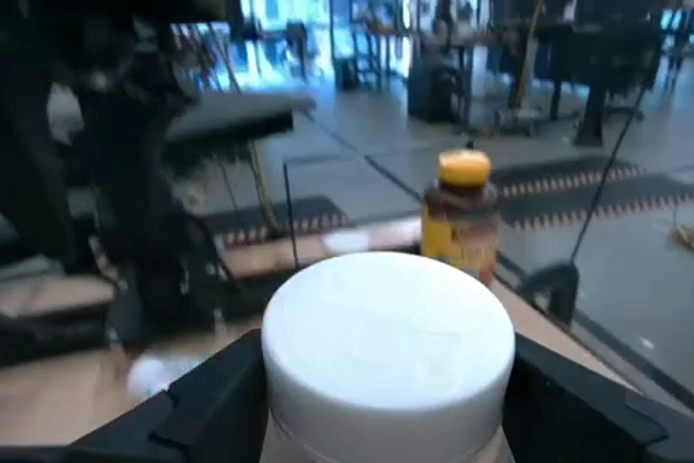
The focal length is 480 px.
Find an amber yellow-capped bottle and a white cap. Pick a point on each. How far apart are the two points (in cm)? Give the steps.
Amber yellow-capped bottle: at (459, 197), depth ≈ 42.7 cm
White cap: at (389, 333), depth ≈ 9.0 cm
Difference across the image ≈ 12.2 cm
Depth difference = 42.7 − 9.0 = 33.7 cm
Total distance = √(difference across the image² + depth difference²) = √(12.2² + 33.7²) = 35.8 cm
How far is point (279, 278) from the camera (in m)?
0.59
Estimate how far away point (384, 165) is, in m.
3.70
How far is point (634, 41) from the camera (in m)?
3.66
